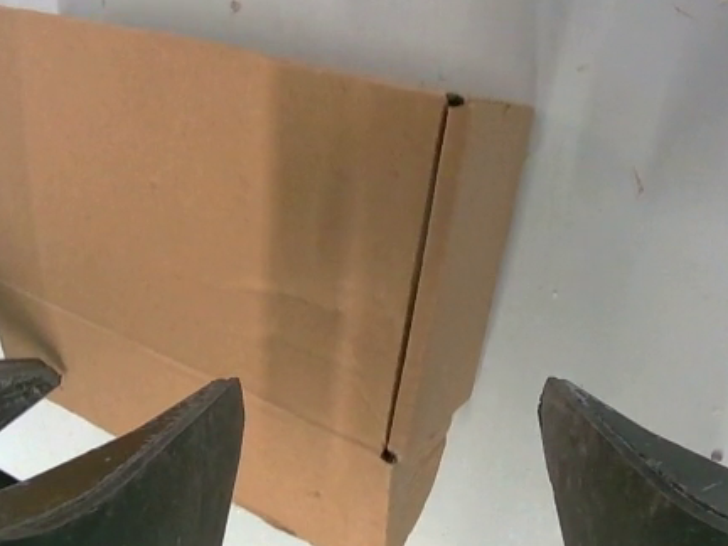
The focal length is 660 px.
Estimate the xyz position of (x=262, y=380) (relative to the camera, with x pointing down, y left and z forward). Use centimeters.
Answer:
(3.1, 3.0, 19.4)

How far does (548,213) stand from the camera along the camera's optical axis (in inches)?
7.50

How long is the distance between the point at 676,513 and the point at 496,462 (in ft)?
0.473

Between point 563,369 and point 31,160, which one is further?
point 31,160

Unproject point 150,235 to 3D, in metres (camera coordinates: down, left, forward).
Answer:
(-0.012, 0.065, 0.206)

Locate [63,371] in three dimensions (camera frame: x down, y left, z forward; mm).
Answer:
(37, 111, 247)

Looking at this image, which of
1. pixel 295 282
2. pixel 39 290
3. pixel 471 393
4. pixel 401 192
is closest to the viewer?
pixel 401 192

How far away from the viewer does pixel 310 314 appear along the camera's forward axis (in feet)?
0.590

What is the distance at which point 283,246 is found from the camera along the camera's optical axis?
18.0 centimetres

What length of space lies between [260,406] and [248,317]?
0.028 m

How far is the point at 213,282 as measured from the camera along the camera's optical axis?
19.7 centimetres

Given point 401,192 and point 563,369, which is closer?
point 401,192

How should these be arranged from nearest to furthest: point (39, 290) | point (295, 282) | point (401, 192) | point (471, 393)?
point (401, 192)
point (295, 282)
point (471, 393)
point (39, 290)

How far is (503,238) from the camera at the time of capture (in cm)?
19.7

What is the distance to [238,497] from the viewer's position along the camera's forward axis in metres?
0.211

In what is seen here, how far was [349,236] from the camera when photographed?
0.553 ft

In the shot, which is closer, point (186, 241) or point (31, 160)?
point (186, 241)

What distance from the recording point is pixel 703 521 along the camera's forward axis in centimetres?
6.8

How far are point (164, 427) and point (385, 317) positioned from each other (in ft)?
0.231

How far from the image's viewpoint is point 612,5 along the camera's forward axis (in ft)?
0.568

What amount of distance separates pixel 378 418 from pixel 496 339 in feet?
0.171

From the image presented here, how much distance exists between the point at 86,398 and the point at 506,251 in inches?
6.31

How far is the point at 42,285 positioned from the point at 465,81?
0.534 feet
